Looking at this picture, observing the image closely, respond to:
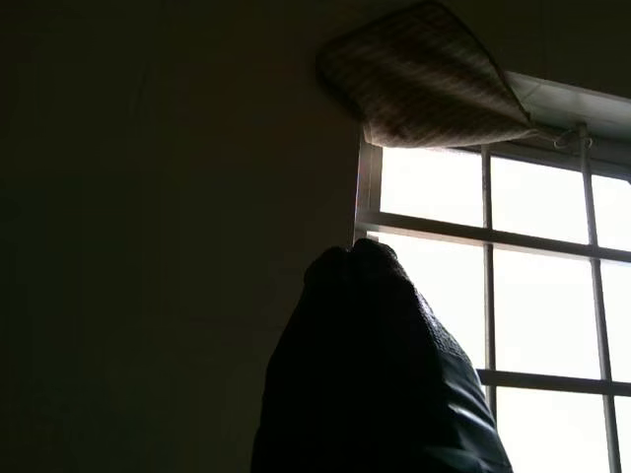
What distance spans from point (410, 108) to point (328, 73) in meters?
0.129

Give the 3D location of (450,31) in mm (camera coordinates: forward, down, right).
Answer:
(516, -259, 174)

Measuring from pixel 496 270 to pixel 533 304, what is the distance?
88 millimetres

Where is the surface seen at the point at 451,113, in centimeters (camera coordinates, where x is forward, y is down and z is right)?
(55.7, -16.4, 18.8)

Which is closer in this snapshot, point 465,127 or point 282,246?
point 282,246

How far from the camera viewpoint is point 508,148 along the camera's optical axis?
692mm

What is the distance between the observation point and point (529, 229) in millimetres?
678

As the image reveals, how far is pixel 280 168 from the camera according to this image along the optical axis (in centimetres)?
42.8

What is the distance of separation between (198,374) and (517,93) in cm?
59.7

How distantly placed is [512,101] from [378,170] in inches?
9.43

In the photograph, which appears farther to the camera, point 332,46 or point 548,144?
point 548,144

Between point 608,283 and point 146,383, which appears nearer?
point 146,383

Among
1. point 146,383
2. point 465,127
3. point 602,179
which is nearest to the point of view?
point 146,383

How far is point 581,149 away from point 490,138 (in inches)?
10.21

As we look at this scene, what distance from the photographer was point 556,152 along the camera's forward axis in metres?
0.741

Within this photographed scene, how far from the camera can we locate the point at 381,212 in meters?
0.542

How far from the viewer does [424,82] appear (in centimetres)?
52.2

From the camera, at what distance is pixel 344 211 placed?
43.2 cm

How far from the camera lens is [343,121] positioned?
0.453 metres

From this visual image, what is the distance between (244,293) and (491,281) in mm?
438

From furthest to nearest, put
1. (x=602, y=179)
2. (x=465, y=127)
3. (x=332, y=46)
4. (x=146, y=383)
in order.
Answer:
(x=602, y=179) → (x=465, y=127) → (x=332, y=46) → (x=146, y=383)

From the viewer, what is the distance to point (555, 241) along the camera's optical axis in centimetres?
67.6

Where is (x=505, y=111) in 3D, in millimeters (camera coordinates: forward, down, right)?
(595, -179, 283)
